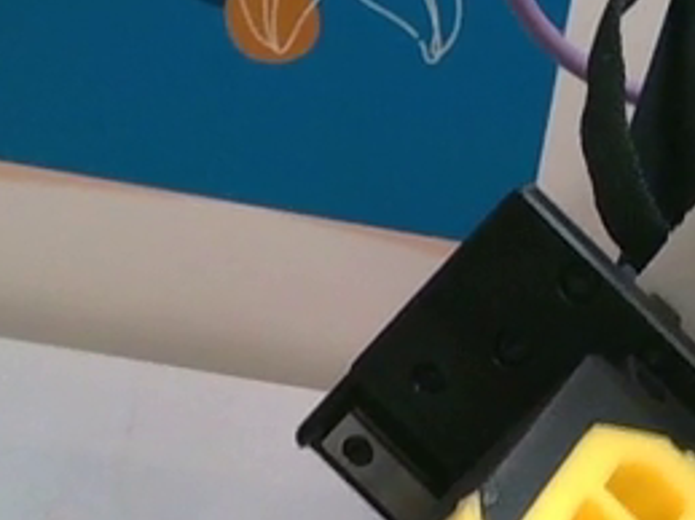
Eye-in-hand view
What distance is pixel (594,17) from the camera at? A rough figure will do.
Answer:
about 678 millimetres
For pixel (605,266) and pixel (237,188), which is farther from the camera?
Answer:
pixel (237,188)
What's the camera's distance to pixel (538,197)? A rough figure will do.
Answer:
about 155 millimetres
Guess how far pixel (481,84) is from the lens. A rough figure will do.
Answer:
about 709 millimetres
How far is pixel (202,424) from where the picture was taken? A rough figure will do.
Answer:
about 743 millimetres
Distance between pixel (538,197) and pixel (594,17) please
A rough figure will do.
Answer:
about 558 millimetres
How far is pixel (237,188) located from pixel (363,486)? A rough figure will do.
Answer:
about 603 millimetres
